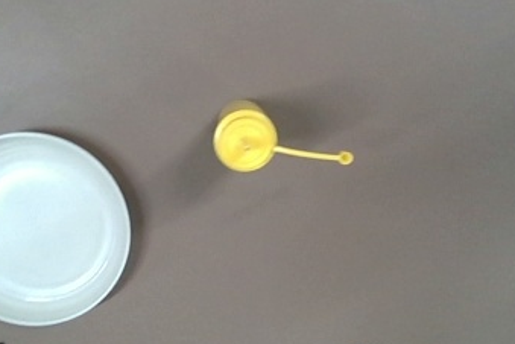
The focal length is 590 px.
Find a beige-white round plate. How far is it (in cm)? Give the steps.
Pixel: (31, 219)
Edges: (30, 133), (30, 324)
Size in pixels = 324 - 133 = 191 px
True size ≈ 19.6 cm
Depth = focal length * true size / size in pixels = 590 * 19.6 / 191 = 60.5 cm
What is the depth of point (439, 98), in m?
0.58
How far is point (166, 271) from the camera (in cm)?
61.2
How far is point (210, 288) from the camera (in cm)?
61.5
